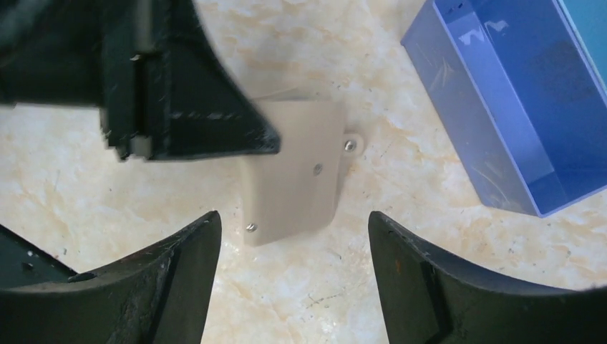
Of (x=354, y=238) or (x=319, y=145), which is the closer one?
(x=319, y=145)

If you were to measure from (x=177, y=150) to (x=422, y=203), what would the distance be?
0.686ft

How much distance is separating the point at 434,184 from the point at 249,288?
0.188 m

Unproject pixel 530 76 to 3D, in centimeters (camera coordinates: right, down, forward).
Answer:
(18.4, -8.0, 24.9)

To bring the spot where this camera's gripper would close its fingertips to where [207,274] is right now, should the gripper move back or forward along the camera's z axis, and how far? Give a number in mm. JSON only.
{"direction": "back", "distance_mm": 27}

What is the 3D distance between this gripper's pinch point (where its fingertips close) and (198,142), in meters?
0.069

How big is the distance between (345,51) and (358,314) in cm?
23.4

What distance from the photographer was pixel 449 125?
10.43 inches

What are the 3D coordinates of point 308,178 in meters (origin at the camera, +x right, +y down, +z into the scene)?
(0.003, 0.003, 0.238)

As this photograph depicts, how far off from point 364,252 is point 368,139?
10.0 cm

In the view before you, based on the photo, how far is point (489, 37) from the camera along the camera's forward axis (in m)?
0.271

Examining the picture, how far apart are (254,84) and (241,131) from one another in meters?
0.105

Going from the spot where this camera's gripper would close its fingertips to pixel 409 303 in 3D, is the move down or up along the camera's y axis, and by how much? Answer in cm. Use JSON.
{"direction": "down", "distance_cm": 1.9}

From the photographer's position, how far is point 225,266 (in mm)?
273

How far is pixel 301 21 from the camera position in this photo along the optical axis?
0.914ft

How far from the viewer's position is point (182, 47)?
0.501ft

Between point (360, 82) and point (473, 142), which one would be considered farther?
point (360, 82)

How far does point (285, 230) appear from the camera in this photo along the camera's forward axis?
0.243 metres

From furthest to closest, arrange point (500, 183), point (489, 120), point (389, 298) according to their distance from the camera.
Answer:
point (500, 183)
point (489, 120)
point (389, 298)

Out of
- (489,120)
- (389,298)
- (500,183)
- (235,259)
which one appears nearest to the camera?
(389,298)

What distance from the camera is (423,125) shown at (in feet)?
0.906

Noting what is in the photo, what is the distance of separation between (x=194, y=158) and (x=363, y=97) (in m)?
0.168

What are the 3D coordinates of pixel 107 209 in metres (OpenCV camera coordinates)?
(-0.176, 0.032, 0.275)

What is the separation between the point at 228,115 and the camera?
179 millimetres

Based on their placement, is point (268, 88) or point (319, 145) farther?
point (268, 88)

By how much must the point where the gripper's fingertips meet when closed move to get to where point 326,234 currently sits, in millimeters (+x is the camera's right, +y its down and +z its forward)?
(24, 33, 125)

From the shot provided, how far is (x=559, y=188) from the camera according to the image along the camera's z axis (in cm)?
23.0
